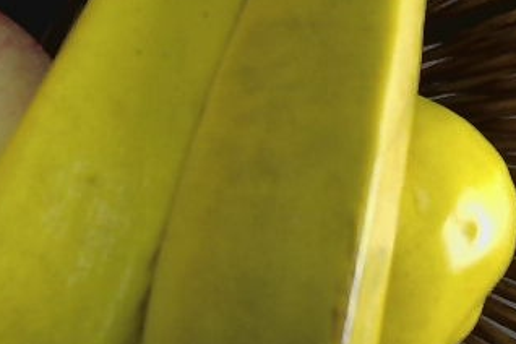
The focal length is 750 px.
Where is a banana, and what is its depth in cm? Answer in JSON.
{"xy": [270, 278], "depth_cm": 12.1}
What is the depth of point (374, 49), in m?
0.133
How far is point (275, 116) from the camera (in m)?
0.131
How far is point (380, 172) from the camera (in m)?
0.126
